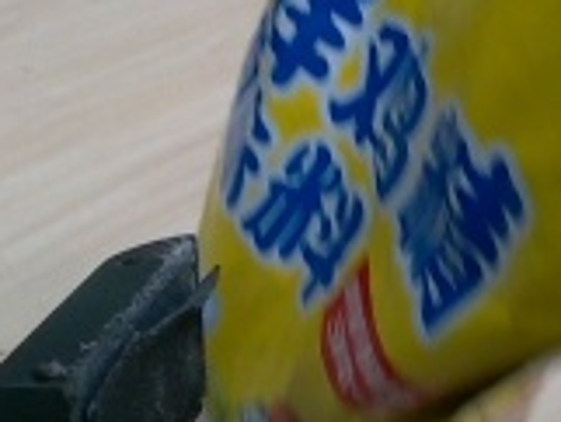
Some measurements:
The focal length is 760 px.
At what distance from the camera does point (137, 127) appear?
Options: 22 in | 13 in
13 in
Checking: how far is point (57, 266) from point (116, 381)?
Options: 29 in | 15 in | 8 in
8 in
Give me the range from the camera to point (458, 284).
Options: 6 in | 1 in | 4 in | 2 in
4 in
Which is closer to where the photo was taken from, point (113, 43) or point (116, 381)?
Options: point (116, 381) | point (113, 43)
point (116, 381)
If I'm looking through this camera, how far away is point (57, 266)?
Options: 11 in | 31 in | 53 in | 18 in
11 in
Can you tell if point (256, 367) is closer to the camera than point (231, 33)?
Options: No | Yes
Yes
